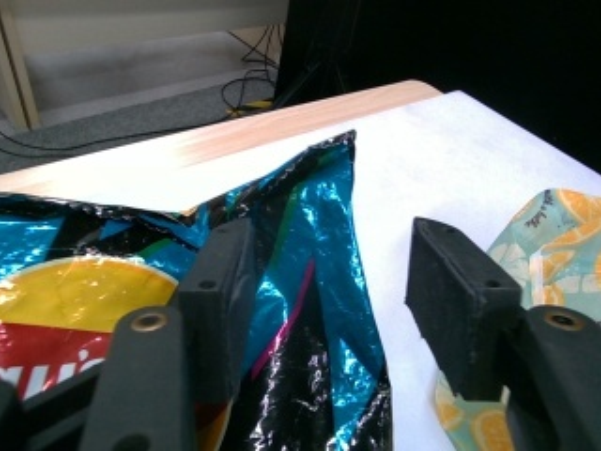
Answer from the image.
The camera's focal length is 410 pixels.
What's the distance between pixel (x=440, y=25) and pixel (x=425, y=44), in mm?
74 mm
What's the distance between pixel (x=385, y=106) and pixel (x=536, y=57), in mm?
922 mm
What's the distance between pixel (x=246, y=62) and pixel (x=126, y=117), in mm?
750 mm
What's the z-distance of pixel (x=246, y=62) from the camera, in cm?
197.4 cm
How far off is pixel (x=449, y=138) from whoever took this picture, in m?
0.459 m
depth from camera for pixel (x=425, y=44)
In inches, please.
53.7 in
